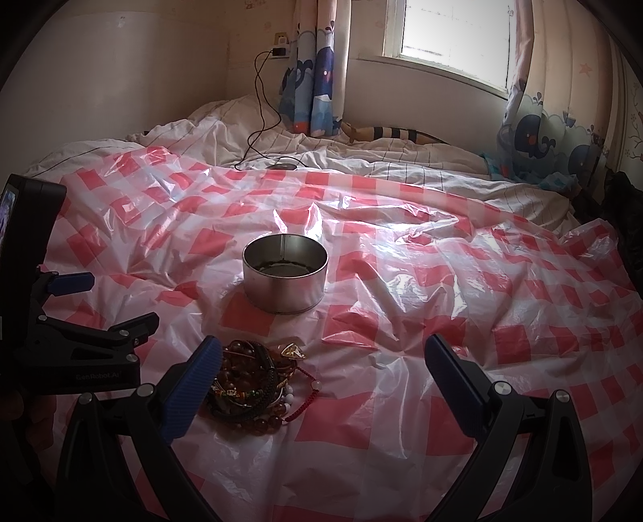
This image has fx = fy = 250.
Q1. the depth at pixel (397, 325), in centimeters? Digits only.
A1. 25.9

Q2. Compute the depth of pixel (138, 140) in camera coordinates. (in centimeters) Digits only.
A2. 49.4

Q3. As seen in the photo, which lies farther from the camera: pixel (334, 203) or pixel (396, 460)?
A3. pixel (334, 203)

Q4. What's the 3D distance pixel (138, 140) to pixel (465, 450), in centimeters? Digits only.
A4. 91.8

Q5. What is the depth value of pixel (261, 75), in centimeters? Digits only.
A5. 86.9

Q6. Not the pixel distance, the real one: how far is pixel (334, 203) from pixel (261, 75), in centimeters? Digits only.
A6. 93.9

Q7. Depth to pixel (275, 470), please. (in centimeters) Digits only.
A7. 13.1

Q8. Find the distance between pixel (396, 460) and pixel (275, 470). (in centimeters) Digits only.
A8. 8.7

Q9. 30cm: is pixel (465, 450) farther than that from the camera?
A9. no

